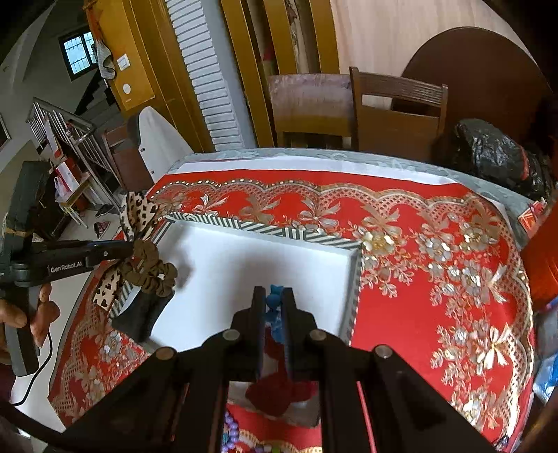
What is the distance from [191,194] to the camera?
0.456 meters

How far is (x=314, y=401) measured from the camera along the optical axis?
172 millimetres

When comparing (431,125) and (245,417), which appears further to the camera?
(431,125)

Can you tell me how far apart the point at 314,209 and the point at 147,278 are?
276 mm

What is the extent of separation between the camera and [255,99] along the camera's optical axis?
832mm

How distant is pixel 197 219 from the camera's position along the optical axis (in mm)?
357

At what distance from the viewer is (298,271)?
0.288 meters

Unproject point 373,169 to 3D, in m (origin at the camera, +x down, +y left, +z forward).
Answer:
(-0.146, -0.222, 0.402)

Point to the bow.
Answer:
(140, 213)

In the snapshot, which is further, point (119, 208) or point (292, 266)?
point (119, 208)

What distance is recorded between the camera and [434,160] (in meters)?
0.634

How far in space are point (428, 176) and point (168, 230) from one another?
55.1 cm

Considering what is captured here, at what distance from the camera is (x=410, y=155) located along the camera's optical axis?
0.666 m

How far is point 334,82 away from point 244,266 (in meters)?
0.768

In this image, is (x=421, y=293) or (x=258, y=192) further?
(x=258, y=192)

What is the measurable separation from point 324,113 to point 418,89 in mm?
405

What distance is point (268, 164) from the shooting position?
470 millimetres

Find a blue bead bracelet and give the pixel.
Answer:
(274, 307)

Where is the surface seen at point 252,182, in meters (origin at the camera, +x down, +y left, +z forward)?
(-0.118, 0.036, 0.439)
